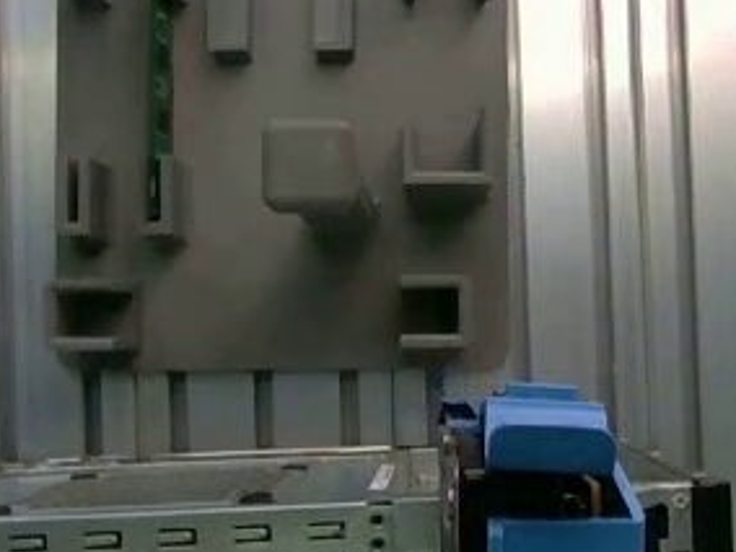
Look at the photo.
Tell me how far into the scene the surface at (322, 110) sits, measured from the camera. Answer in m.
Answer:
It's roughly 0.477 m from the lens.
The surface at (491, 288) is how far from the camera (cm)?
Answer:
Looks like 47.0 cm.
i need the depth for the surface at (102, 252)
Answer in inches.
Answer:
About 18.8 in.
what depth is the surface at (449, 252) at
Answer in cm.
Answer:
That's 47.1 cm.
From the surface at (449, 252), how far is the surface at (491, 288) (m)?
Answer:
About 0.025 m apart.
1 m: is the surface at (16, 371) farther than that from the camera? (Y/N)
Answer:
N
